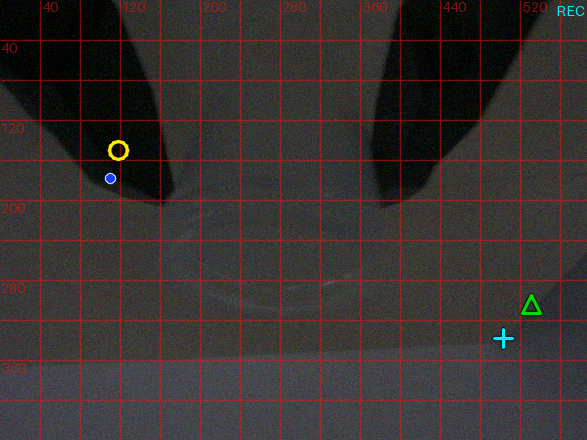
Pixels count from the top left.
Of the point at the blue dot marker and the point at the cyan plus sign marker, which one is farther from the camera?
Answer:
point at the cyan plus sign marker
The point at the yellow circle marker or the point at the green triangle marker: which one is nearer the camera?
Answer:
point at the yellow circle marker
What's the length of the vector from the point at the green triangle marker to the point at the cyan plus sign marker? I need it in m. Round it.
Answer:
0.11
